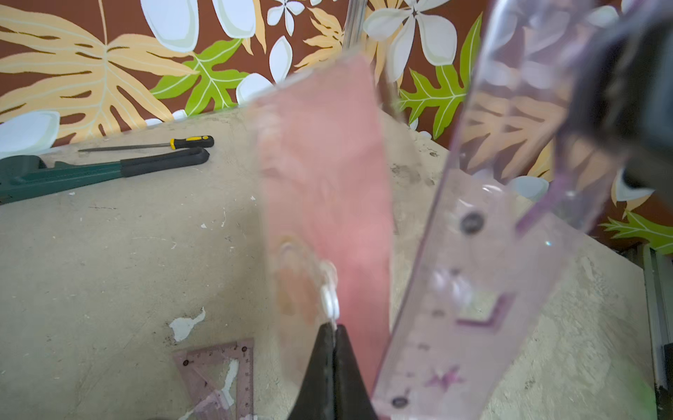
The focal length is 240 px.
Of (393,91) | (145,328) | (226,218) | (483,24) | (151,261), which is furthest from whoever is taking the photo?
(393,91)

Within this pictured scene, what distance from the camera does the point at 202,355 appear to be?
20.7cm

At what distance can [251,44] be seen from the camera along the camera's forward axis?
1.581 ft

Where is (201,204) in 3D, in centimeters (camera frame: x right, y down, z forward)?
(-17.6, -0.3, 31.3)

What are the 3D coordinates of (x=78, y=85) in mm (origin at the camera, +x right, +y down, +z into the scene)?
(-373, -166, 343)

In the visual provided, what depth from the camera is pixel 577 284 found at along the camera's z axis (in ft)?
1.108

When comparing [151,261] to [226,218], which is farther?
[226,218]

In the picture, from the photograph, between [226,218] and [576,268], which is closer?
[226,218]

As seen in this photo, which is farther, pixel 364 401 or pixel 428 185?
pixel 428 185

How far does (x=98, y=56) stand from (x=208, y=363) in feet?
1.406

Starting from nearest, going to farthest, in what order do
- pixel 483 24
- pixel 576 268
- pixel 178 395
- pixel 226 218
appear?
1. pixel 178 395
2. pixel 226 218
3. pixel 576 268
4. pixel 483 24

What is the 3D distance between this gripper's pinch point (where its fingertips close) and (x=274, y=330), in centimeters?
15.9

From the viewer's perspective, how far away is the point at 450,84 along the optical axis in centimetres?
53.5

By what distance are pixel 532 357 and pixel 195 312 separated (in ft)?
1.179

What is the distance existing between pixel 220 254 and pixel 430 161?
0.412 meters

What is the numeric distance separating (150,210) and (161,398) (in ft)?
0.651

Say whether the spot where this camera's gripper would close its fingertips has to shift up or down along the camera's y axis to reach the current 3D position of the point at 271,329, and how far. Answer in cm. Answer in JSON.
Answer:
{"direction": "down", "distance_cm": 6.2}

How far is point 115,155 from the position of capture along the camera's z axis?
34.2 centimetres

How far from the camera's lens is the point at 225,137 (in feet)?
1.369

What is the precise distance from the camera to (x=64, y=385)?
0.181m

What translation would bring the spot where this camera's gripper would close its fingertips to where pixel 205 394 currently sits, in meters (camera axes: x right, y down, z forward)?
(-0.104, 0.093, 0.096)

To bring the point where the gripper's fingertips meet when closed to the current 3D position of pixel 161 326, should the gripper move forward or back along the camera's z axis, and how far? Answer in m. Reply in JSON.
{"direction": "forward", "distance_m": 0.121}

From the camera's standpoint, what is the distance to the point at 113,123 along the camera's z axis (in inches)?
15.60

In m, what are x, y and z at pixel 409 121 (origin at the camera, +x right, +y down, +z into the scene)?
(0.207, -0.218, 0.645)

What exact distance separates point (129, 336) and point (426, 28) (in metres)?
0.693

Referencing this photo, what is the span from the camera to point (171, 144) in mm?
364

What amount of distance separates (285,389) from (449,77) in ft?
2.017
